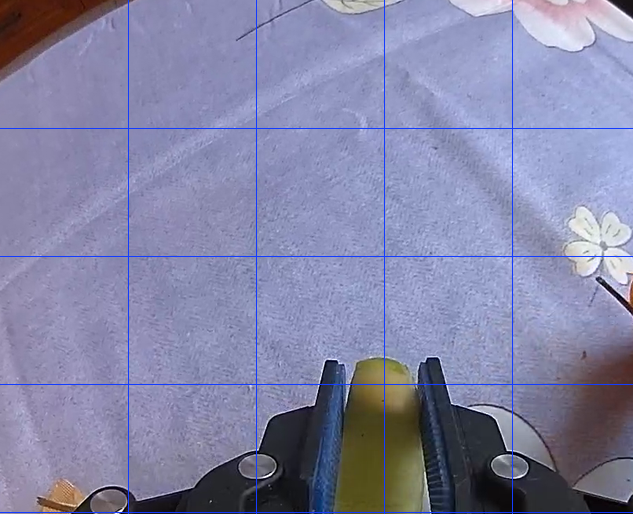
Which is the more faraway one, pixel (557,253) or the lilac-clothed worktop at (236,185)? the lilac-clothed worktop at (236,185)
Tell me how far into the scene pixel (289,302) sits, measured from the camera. ~19.4 cm
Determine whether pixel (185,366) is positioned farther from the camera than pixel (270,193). no
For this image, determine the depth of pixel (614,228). ~18.9 cm
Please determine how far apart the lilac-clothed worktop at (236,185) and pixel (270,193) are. ~1.8 cm
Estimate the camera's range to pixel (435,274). ~19.1 cm
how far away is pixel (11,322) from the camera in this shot ~20.7 cm
